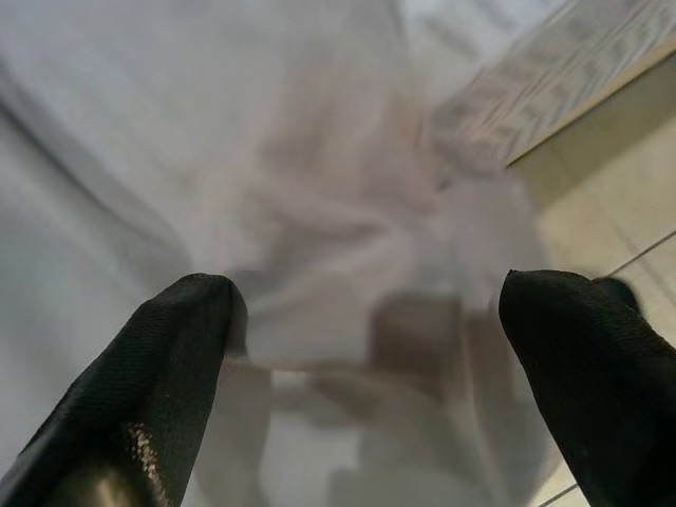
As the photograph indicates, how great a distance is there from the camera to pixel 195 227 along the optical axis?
10.6cm

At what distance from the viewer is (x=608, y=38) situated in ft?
0.61

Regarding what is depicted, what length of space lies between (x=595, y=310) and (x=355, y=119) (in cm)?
6.9

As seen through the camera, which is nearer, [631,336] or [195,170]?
[631,336]

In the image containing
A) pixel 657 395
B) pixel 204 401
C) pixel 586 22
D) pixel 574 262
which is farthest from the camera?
pixel 574 262

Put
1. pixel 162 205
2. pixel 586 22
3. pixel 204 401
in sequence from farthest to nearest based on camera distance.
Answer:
pixel 586 22 → pixel 162 205 → pixel 204 401

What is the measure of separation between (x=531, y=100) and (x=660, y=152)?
503mm

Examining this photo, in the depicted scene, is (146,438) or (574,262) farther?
(574,262)

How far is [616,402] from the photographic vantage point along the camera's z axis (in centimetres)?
6.3

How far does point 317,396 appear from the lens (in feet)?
0.37

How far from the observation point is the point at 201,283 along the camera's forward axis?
0.296 ft

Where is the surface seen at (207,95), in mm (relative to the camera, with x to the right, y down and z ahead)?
(-30, -36, 96)

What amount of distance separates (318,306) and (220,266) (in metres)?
0.03

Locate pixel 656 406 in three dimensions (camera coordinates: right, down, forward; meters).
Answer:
(0.042, 0.021, 0.057)

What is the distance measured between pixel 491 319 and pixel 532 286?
2.0cm

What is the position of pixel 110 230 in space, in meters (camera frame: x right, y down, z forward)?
(-0.060, -0.006, 0.110)

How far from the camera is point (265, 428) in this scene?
119 mm

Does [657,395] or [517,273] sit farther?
[517,273]

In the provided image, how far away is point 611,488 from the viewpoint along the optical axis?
65mm

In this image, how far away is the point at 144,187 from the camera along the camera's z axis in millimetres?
105

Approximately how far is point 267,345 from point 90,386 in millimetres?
44

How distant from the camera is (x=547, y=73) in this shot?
0.582 ft

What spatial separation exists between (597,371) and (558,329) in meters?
0.01
